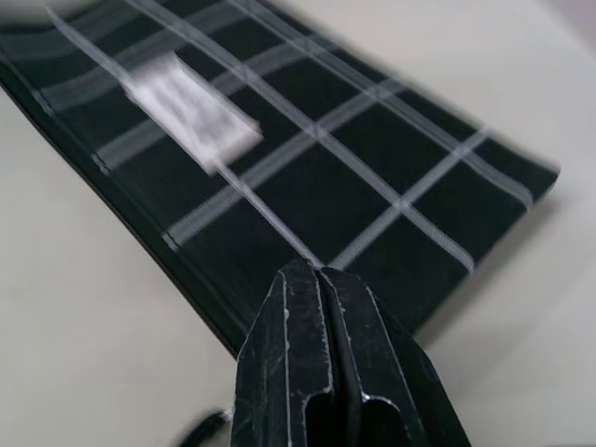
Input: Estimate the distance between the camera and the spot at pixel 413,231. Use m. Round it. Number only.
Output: 0.14
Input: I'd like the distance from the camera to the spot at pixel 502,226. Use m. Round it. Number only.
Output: 0.14
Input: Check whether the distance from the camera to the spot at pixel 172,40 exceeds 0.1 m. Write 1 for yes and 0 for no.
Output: 1
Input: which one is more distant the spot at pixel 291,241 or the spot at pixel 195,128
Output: spot at pixel 195,128
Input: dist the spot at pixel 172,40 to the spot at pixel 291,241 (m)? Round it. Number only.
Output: 0.11
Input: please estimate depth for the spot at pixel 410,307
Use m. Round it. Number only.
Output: 0.12
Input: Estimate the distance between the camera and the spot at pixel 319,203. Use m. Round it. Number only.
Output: 0.14
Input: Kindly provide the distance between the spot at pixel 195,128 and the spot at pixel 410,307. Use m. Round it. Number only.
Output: 0.10
